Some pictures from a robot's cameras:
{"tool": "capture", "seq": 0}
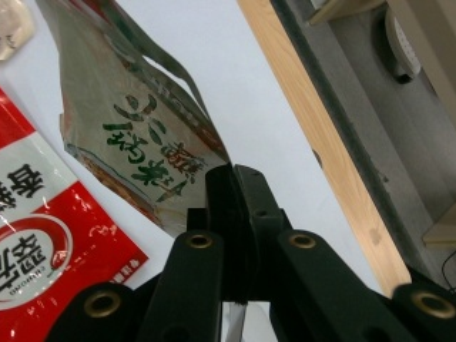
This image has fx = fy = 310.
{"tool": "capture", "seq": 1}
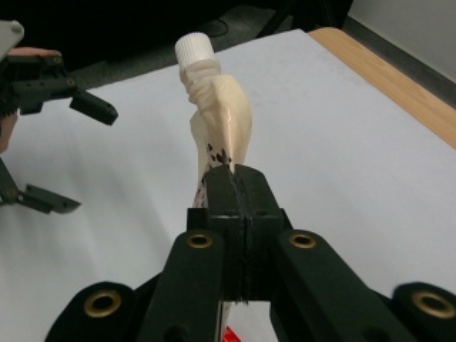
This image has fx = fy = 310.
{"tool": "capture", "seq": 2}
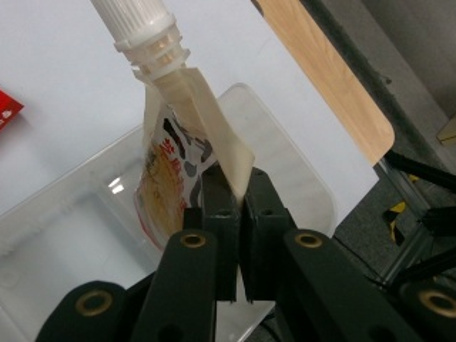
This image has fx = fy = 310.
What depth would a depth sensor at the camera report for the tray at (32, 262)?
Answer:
around 21.8 centimetres
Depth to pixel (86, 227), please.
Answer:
around 23.9 centimetres
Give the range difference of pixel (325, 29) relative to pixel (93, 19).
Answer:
around 99.0 centimetres
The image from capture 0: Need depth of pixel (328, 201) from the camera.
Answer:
around 42.7 centimetres
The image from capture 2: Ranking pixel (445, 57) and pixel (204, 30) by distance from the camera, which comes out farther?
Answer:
pixel (445, 57)
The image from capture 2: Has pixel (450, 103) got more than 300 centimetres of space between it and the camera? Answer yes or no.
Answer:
no
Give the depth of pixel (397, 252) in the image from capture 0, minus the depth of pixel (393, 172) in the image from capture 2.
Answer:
-72.4 centimetres
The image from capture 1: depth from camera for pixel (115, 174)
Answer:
around 33.3 centimetres
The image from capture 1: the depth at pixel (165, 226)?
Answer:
around 29.9 centimetres
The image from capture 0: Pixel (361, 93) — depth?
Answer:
around 153.0 centimetres
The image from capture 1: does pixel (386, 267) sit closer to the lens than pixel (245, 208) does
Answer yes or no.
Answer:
no
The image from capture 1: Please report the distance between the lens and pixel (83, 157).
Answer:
around 34.5 centimetres
